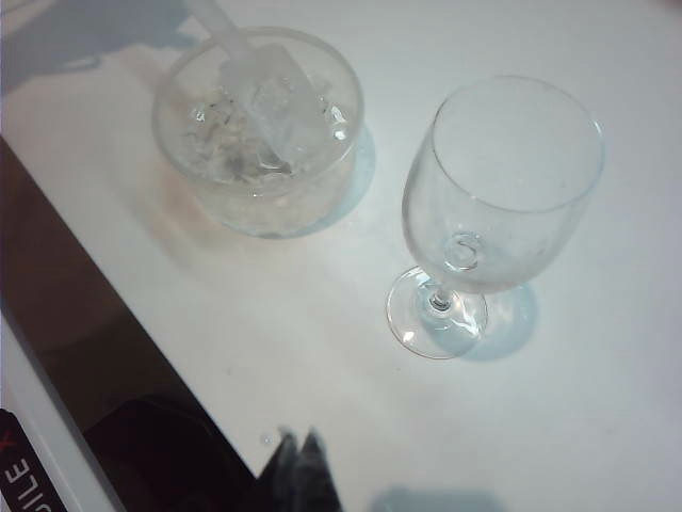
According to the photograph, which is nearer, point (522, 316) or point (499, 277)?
point (499, 277)

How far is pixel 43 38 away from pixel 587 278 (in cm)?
57.2

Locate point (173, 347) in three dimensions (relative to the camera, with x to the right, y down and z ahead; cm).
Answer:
(-12.9, 6.9, 36.2)

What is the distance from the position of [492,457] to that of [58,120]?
47.1cm

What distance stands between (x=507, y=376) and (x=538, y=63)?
0.304 m

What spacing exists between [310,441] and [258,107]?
0.839 feet

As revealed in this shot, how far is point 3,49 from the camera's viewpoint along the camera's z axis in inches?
19.68

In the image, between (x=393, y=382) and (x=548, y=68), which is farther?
(x=548, y=68)

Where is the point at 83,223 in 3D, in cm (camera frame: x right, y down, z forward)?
(-22.1, -2.6, 40.9)

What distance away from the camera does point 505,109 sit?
19.9cm

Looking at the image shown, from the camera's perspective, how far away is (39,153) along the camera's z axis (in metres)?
0.442

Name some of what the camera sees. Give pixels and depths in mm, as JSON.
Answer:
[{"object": "ice cubes", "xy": [213, 134], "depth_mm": 410}, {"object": "ice shovel", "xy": [273, 96], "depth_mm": 391}, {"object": "dark strip", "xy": [96, 352], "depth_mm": 400}]

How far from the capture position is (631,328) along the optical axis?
1.175 feet

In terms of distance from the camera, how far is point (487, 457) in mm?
324

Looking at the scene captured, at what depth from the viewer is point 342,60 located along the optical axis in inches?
14.88

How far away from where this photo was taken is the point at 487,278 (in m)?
0.213

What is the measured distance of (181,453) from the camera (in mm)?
418

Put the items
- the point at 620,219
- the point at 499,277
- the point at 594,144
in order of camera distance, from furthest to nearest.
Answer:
the point at 620,219
the point at 499,277
the point at 594,144
